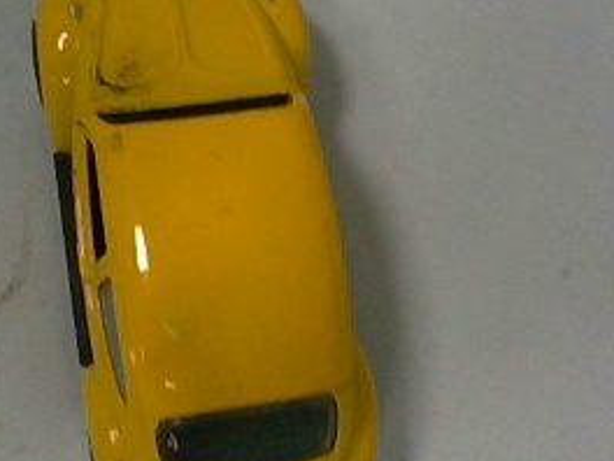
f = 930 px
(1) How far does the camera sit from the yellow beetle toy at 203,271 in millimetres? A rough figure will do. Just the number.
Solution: 130
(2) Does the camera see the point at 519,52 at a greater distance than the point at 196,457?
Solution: yes
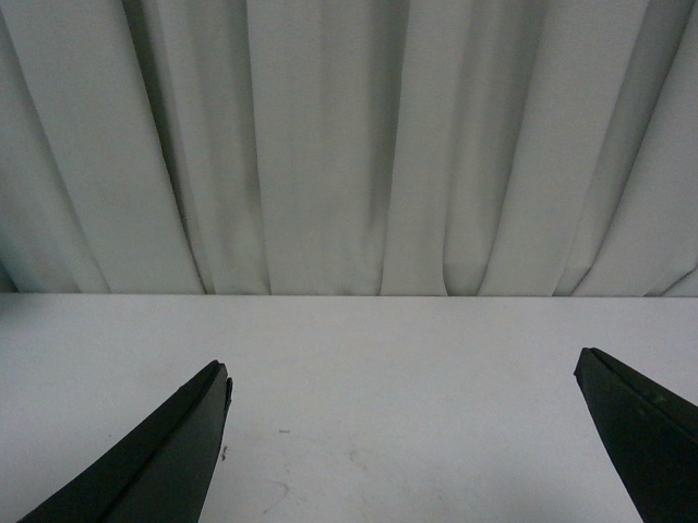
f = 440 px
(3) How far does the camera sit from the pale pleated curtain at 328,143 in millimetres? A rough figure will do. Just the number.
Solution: 459
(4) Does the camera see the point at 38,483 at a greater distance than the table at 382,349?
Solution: no
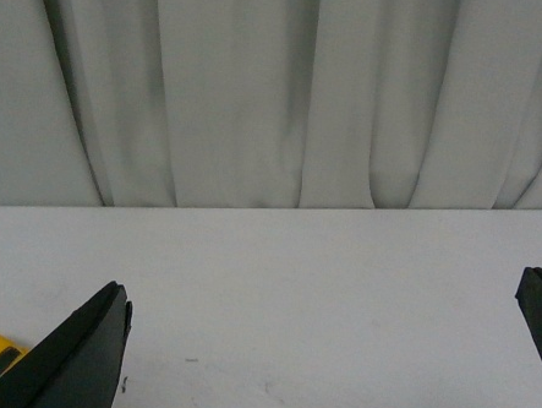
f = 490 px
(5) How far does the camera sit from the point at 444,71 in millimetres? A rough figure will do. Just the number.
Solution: 480
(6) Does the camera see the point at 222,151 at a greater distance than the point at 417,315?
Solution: yes
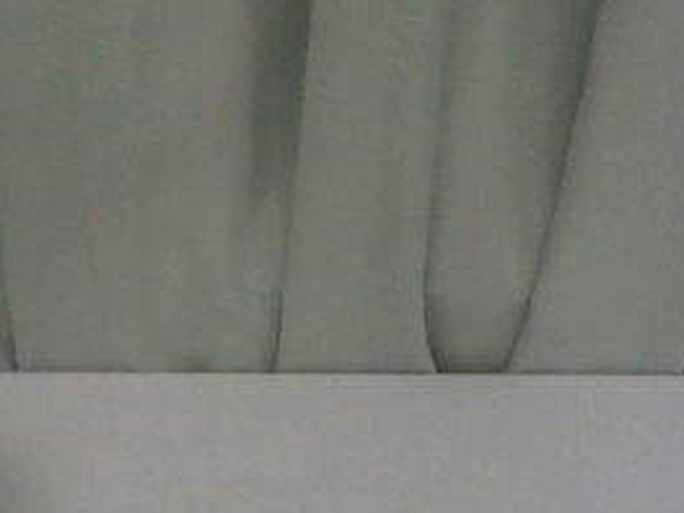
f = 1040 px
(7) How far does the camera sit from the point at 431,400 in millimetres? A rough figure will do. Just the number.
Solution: 583
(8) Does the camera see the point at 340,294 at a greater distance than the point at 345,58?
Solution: yes
